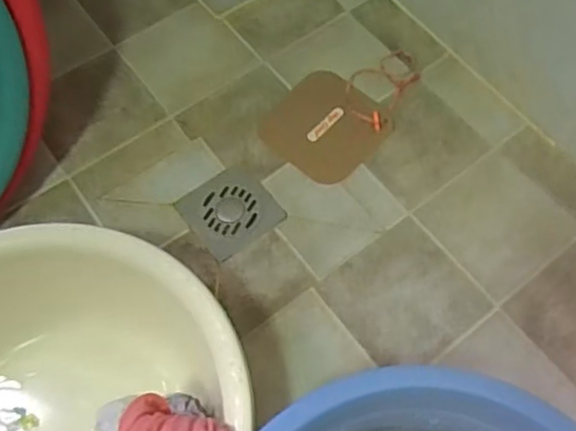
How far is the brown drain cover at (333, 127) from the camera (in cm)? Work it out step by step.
Edge pixels: (285, 95), (368, 159)
Real size ≈ 13.9 cm
Size in pixels = sqrt((368 - 285)^2 + (159 - 95)^2) = 105 px
Focal length ≈ 640 px
Depth = focal length * real size / size in pixels = 640 * 13.9 / 105 = 84.7 cm
